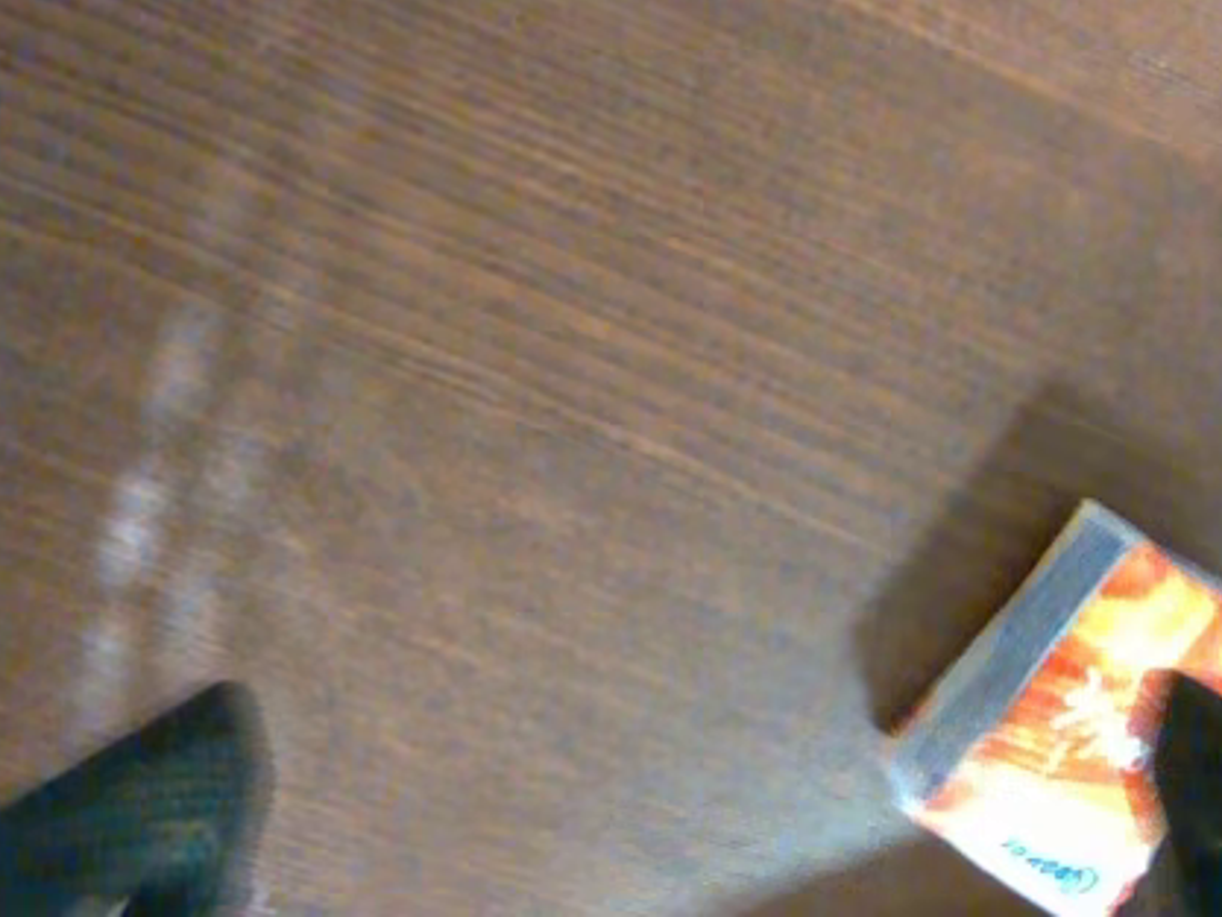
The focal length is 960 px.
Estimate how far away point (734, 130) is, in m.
0.20
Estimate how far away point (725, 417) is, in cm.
20.7
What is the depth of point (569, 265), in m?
0.20
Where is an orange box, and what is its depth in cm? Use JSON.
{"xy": [1018, 754], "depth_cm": 18.7}
